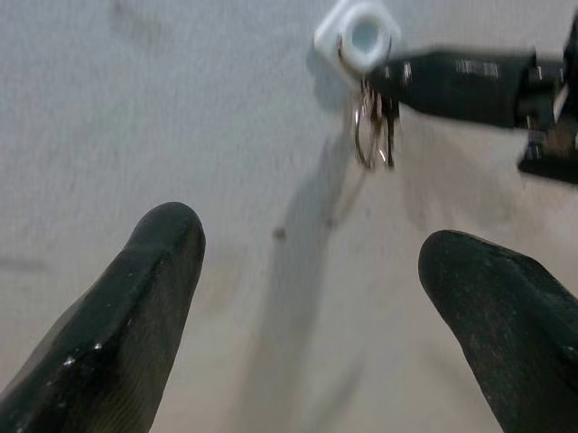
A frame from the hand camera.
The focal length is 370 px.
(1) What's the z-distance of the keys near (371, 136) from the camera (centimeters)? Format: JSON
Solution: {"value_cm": 21.3}
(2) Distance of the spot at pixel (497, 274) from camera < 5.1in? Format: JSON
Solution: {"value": true}
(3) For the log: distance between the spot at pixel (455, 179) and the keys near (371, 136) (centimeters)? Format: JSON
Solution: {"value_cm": 7.8}
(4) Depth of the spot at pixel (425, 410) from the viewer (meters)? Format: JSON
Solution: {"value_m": 0.328}
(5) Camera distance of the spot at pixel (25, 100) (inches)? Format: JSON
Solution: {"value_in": 5.7}
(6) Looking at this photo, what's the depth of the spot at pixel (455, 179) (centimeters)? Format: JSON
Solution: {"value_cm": 25.0}
